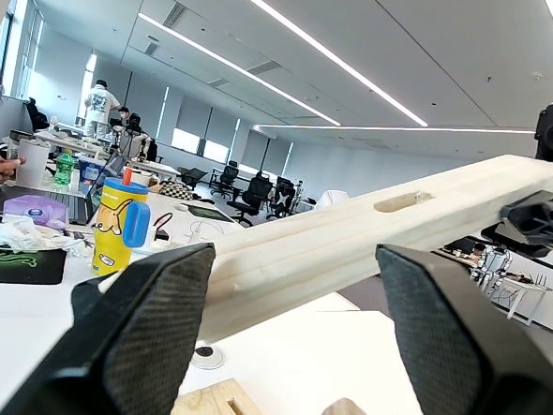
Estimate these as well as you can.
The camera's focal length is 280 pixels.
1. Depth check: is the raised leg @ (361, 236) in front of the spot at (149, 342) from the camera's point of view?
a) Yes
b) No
b)
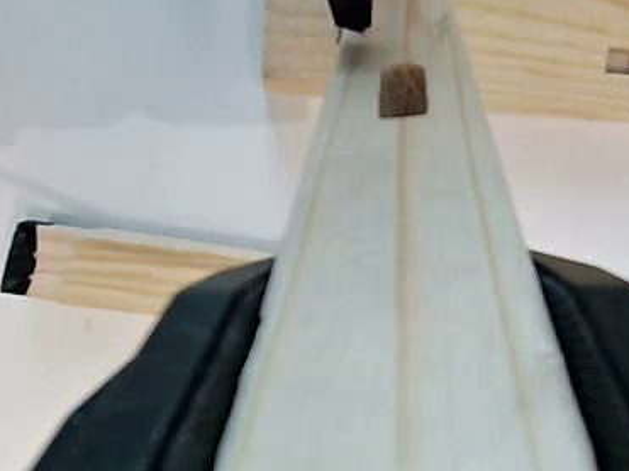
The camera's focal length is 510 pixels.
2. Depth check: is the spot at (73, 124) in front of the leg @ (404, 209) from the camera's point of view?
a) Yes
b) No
b)
